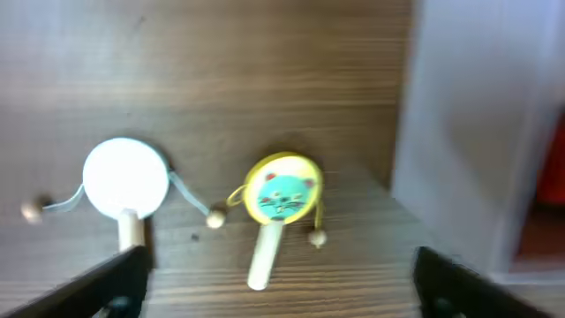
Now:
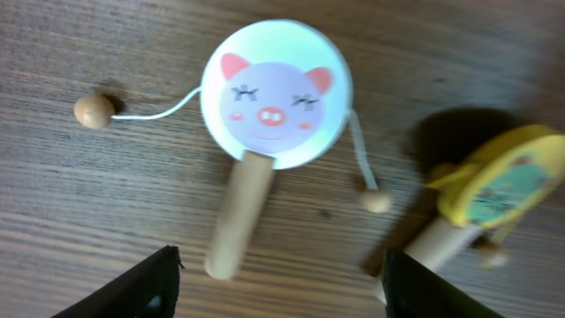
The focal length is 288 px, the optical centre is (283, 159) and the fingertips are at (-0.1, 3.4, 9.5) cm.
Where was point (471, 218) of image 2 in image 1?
[271, 217]
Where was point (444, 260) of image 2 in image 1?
[271, 248]
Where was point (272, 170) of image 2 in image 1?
[137, 220]
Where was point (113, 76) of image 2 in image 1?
[41, 186]
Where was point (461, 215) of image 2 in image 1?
[259, 216]
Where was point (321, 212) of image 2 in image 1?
[191, 236]
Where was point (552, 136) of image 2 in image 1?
[280, 158]
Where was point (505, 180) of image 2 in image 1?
[273, 189]
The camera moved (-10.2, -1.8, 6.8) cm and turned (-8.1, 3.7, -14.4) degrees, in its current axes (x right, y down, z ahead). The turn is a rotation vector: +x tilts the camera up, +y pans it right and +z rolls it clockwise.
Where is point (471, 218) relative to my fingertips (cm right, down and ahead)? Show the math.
Match in image 1: (271, 217)
Lens distortion: small
With the camera's turn undone = (271, 217) rotated by (8.1, -3.7, 14.4) degrees = (244, 169)
Shift in x = 244 - 471 = -227 px
Pixels from centre = 244 - 283 = -39 px
Depth = (focal length * move right - pixels from centre * move ahead) / shift = (288 * (-10.2) - (-39) * 6.8) / (-227) = (-2937.6 - (-265.2)) / (-227) = -2672.4 / (-227) = 11.8 cm
Right of the camera = (x - centre x) * depth / focal length = (471 - 283) * 11.8 / 288 = 7.7 cm
Down from the camera = (y - centre y) * depth / focal length = (218 - 159) * 11.8 / 288 = 2.4 cm
Offset = (right, down, depth) - fingertips = (7.7, 2.4, 11.8) - (-0.1, 3.4, 9.5) = (7.8, -1.0, 2.3) cm
Between the fingers? no
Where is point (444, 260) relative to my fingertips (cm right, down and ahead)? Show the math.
Match in image 1: (271, 248)
Lens distortion: small
With the camera's turn undone = (271, 248) rotated by (8.1, -3.7, 14.4) degrees = (237, 198)
Shift in x = 237 - 444 = -207 px
Pixels from centre = 237 - 283 = -46 px
Depth = (focal length * move right - pixels from centre * move ahead) / shift = (288 * (-10.2) - (-46) * 6.8) / (-207) = (-2937.6 - (-312.8)) / (-207) = -2624.8 / (-207) = 12.7 cm
Right of the camera = (x - centre x) * depth / focal length = (444 - 283) * 12.7 / 288 = 7.1 cm
Down from the camera = (y - centre y) * depth / focal length = (260 - 159) * 12.7 / 288 = 4.5 cm
Offset = (right, down, depth) - fingertips = (7.1, 4.5, 12.7) - (-0.1, 3.4, 9.5) = (7.2, 1.1, 3.2) cm
Between the fingers? no
